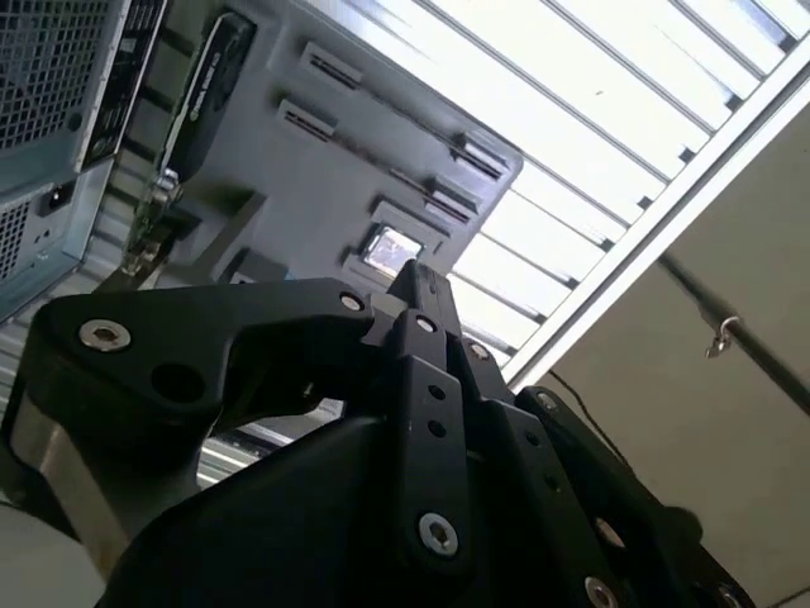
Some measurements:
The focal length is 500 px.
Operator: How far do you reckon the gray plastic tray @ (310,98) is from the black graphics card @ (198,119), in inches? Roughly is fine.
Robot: The estimated distance from the black graphics card @ (198,119) to the gray plastic tray @ (310,98) is 3 inches.
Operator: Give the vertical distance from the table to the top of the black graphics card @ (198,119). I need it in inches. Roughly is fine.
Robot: Measured up from the table, the highest point of the black graphics card @ (198,119) is at 3 inches.
